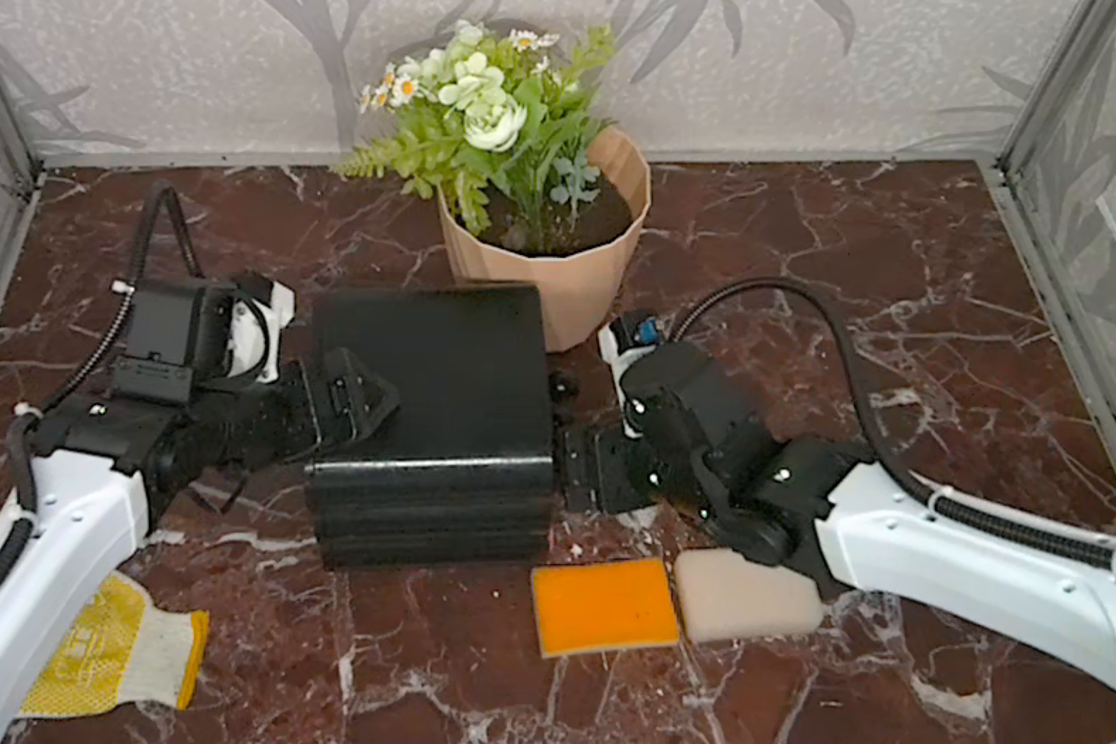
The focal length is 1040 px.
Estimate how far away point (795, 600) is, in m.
0.890
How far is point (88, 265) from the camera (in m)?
1.140
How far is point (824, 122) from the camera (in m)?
1.243
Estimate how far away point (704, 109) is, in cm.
122.6
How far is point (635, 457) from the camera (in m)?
0.754
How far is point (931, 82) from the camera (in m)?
1.206
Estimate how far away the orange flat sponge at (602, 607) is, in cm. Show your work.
Physical span ~ 11.8 cm
Edges: (534, 614), (670, 600)
Span in the image = sqrt((670 - 534)**2 + (614 - 600)**2) = 137 px
Distance = focal length * physical span / span in the image = 1040 * 11.8 / 137 = 89.6 cm
